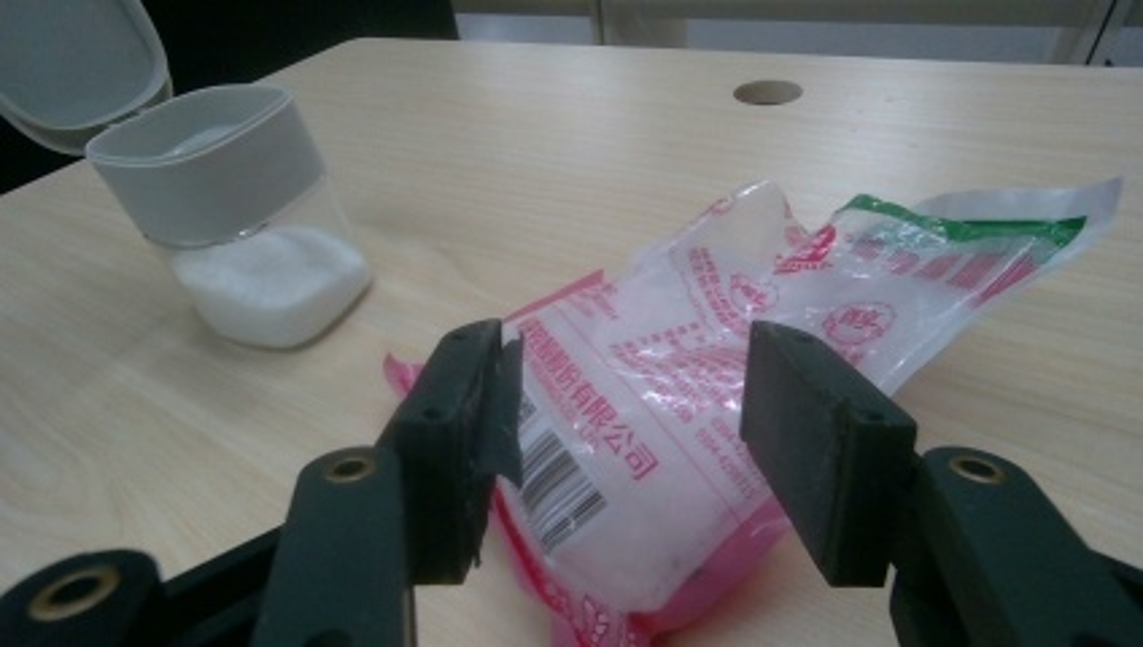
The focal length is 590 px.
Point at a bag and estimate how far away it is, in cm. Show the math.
Pixel: (675, 392)
Endpoints: (503, 521), (1117, 183)
Size in the image = √((1117 - 503)² + (521 - 183)²) = 701 px
Actual size ≈ 20.4 cm
Depth = focal length · actual size / size in the image = 590 · 20.4 / 701 = 17.2 cm
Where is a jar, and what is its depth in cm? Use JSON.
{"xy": [230, 214], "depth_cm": 23.9}
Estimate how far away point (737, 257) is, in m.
0.216
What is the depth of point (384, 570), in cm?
5.3
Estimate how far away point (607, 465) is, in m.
0.154
